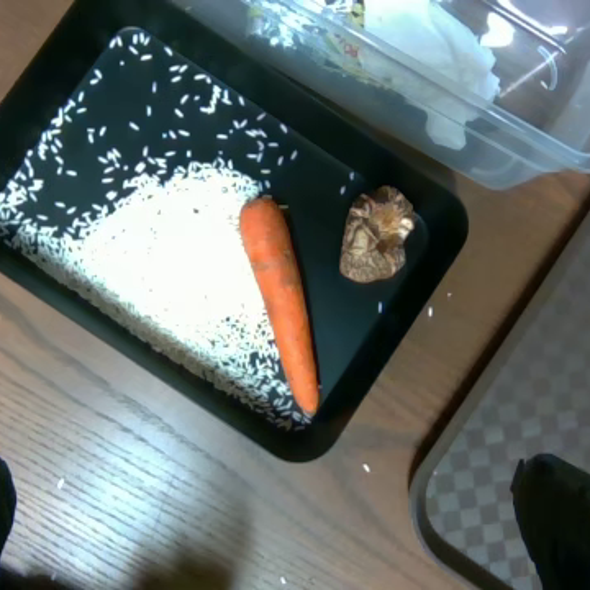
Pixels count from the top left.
The fingertips would draw level with the carrot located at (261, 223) after a forward move of 24.1 cm.
To be in line with the shallow black tray located at (356, 333), the fingertips should slide 5.8 cm to the right.
The off-center distance of the carrot from the gripper centerline is 0.4 cm to the left.
The axial distance from the jaws to the shallow black tray located at (356, 333) is 22.9 cm.
